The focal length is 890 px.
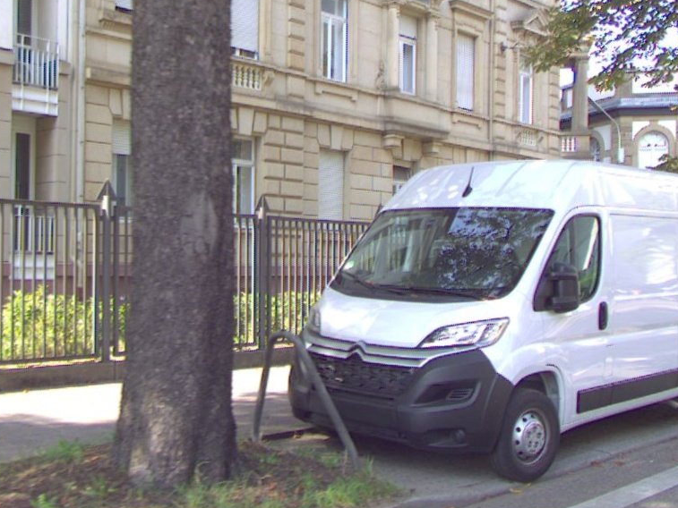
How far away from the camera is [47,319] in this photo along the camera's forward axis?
962 cm

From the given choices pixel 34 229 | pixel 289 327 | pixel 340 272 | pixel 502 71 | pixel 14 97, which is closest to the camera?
pixel 289 327

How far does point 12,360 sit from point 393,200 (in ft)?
14.0

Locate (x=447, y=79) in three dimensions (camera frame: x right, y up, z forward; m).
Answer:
(2.98, 4.76, 25.75)

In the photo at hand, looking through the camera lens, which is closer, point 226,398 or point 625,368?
point 625,368

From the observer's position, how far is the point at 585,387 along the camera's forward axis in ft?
24.1

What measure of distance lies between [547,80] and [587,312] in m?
23.9

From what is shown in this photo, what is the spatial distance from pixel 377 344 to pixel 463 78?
827 inches

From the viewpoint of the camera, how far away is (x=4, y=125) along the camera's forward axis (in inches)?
595

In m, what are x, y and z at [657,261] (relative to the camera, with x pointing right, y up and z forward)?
(2.81, -0.07, 8.40)

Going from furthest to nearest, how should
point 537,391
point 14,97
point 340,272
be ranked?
1. point 14,97
2. point 340,272
3. point 537,391

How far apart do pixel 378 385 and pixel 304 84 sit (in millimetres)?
15107

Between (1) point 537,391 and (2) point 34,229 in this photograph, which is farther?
(2) point 34,229

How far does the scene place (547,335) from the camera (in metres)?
6.88

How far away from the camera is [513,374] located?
6555mm

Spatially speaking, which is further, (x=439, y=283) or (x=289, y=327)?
(x=439, y=283)

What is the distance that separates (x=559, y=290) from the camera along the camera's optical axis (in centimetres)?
689

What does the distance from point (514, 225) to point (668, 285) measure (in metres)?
1.47

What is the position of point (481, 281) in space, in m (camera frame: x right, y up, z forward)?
(1.07, -0.20, 7.01)

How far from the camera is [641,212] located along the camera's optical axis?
8215 mm

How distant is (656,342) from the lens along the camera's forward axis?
840 cm

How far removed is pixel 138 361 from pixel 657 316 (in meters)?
5.11

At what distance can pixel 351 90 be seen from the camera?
2244cm
